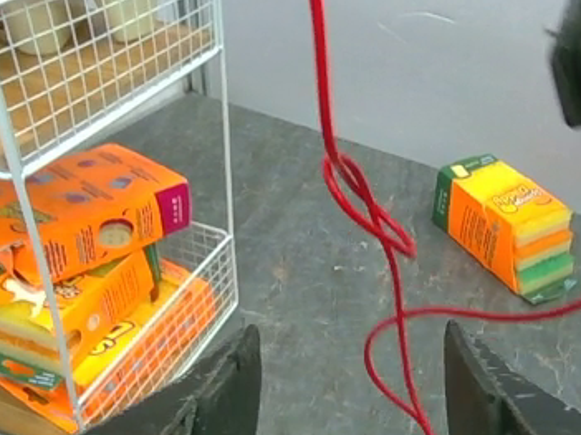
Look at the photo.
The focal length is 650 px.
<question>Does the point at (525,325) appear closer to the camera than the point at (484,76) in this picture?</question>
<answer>yep</answer>
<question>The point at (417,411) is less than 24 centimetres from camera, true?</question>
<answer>nope</answer>
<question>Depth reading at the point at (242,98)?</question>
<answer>About 97.9 centimetres from the camera.</answer>
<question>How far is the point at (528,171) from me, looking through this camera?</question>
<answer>Maybe 77.5 centimetres.</answer>
